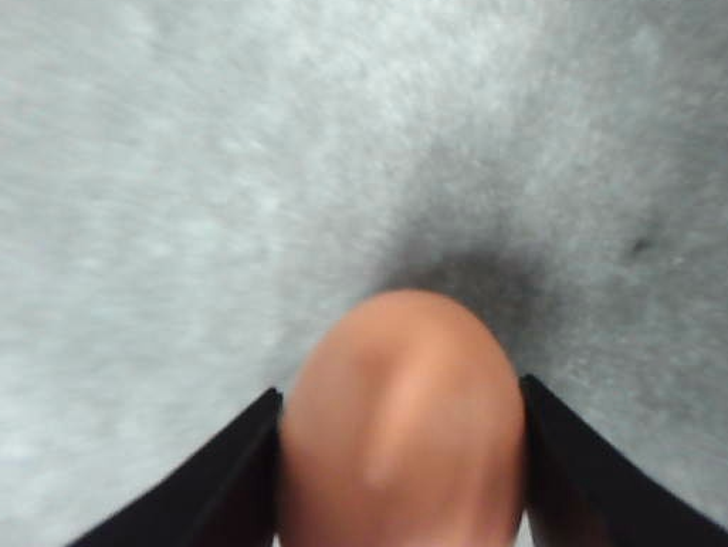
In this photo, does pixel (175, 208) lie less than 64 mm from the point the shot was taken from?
nope
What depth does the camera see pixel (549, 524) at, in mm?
around 94 mm
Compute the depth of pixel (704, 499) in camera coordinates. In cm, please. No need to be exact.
around 13 cm
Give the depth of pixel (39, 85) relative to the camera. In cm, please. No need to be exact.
around 15 cm
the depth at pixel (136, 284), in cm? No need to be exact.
around 15 cm
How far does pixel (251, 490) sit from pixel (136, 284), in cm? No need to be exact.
around 7 cm
